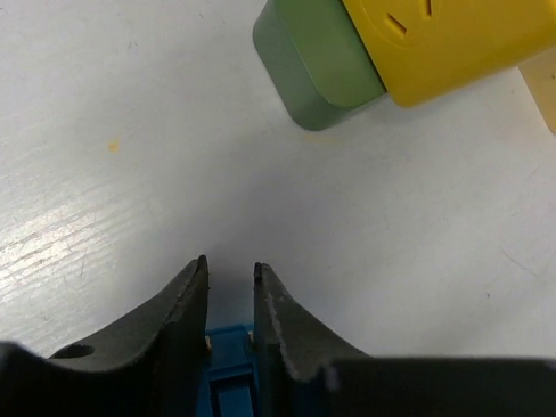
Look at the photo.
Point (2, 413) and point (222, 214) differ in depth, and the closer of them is point (2, 413).
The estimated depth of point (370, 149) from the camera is 17cm.
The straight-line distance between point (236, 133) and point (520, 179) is 12cm.
